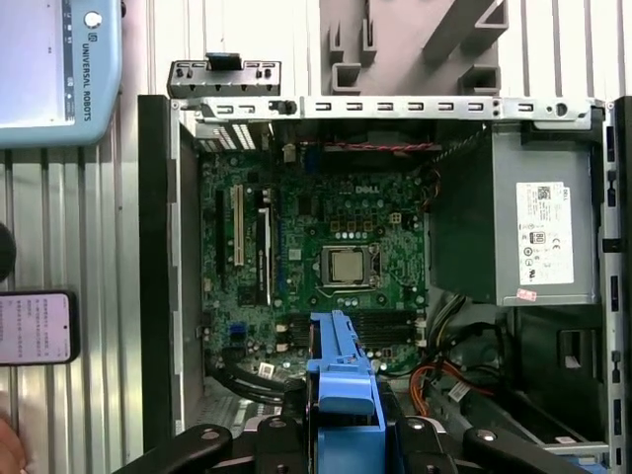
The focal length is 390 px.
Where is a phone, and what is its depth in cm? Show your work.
Pixel: (38, 320)
Opposite edges: (39, 291), (39, 363)
Size in the image = 363 − 291 = 72 px
Physical size ≈ 7.8 cm
Depth = focal length × physical size / size in the image = 390 × 7.8 / 72 = 42.2 cm
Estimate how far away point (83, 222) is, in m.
0.433
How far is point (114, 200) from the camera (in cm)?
43.5
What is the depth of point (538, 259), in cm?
29.4
